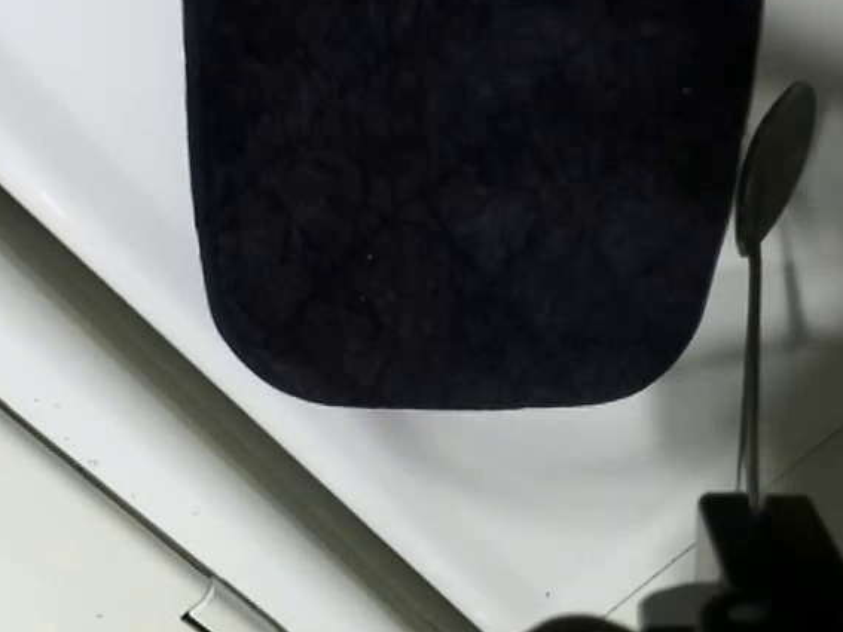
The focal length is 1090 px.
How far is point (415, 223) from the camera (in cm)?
30.0
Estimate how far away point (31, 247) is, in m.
0.28
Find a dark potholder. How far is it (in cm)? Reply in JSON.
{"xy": [475, 55], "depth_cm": 28.3}
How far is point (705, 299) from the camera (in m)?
0.35
